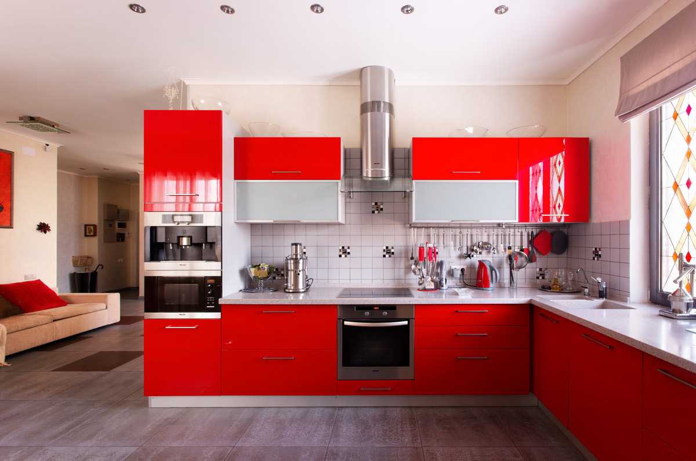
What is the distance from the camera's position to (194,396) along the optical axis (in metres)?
2.61

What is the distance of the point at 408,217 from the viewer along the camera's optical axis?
316cm

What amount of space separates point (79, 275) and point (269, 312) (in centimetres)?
684

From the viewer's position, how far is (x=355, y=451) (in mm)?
2096

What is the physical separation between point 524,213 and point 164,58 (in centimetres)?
313

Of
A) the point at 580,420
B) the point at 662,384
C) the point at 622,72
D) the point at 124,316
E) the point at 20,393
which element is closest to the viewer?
the point at 662,384

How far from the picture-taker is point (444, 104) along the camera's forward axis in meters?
3.21

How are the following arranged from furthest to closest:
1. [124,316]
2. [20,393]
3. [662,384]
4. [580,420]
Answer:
[124,316], [20,393], [580,420], [662,384]

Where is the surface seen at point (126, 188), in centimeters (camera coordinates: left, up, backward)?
(559, 105, -884)

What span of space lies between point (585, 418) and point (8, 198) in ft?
21.6

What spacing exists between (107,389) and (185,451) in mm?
1366

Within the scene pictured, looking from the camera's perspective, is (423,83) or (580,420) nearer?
(580,420)

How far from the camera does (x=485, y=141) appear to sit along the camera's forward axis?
2.81 metres

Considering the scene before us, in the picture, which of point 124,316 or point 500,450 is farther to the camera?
point 124,316

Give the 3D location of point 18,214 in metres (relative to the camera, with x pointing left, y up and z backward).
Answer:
(4.51, 0.21, -4.80)

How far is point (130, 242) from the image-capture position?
8.88m

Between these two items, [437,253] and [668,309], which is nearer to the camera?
[668,309]

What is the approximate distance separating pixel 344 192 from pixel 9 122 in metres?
4.20

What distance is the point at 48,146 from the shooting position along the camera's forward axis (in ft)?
17.1

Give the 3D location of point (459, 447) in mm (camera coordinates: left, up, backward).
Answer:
(-675, -1312, -2119)

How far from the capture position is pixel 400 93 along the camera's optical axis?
10.6ft

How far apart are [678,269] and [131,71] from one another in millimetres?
4208

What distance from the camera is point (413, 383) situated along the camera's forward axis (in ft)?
8.40
